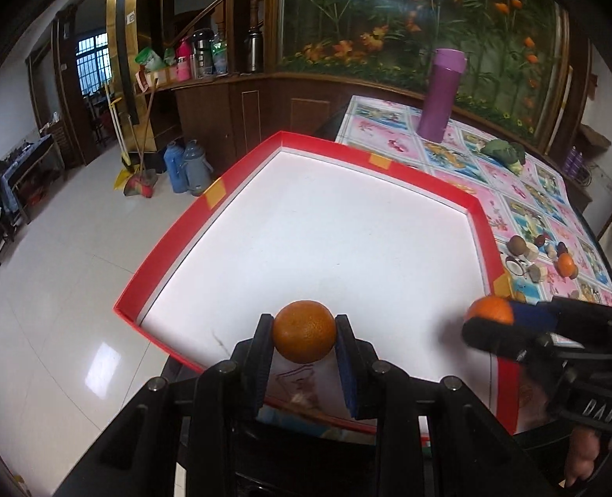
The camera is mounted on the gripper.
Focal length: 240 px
* **more distant: pixel <293, 259> or pixel <348, 452>:** Pixel <293, 259>.
* **pixel <500, 233> z-depth:** 24.3 cm.
* **pixel <212, 173> ↔ pixel <293, 259> distance:** 159.4 cm.
* **pixel <212, 173>-pixel <367, 355> closer to camera:** Pixel <367, 355>.
* **pixel <451, 191> depth:** 24.5 cm.
* **pixel <435, 285> distance to camera:** 17.3 cm.
* **pixel <435, 285> distance from pixel <348, 452>:** 13.9 cm.
